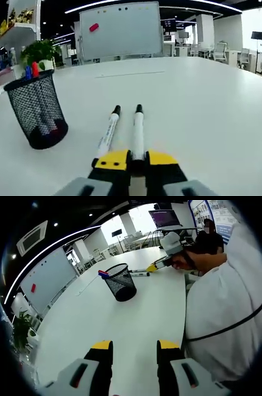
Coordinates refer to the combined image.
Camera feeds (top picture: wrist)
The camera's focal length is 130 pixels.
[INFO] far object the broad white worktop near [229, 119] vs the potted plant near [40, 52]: the potted plant
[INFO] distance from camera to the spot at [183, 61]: 72.9 cm
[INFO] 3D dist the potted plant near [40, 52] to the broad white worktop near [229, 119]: 102.2 cm
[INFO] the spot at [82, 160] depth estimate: 12.5 cm
